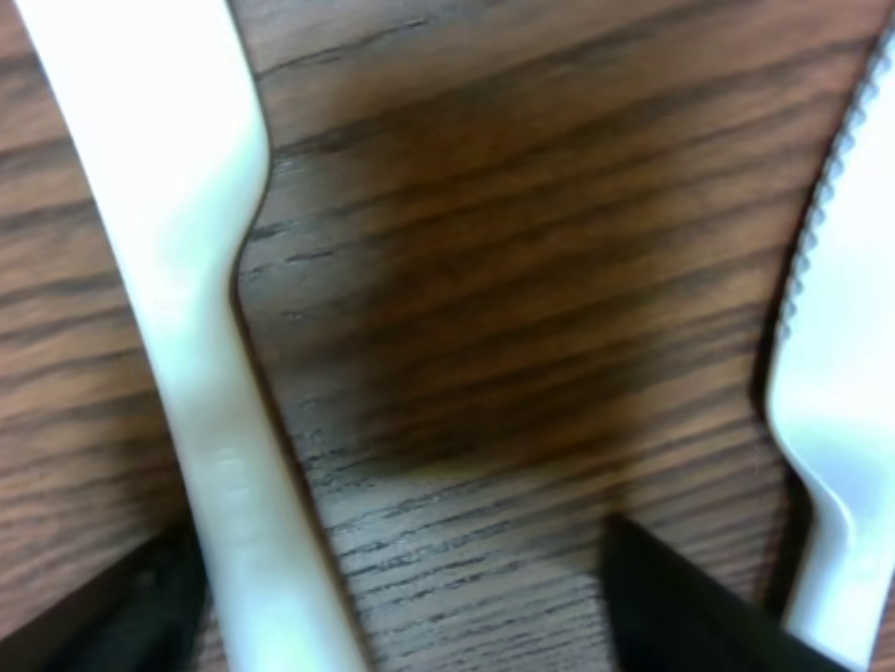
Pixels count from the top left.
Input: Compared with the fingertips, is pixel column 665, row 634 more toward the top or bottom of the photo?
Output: Pixel column 665, row 634 is nearer the bottom of the photo than the fingertips.
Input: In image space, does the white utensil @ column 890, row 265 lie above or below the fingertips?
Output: In the picture, the white utensil @ column 890, row 265 is above the fingertips.
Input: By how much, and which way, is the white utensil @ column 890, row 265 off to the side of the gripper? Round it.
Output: Approximately 6 centimetres right.
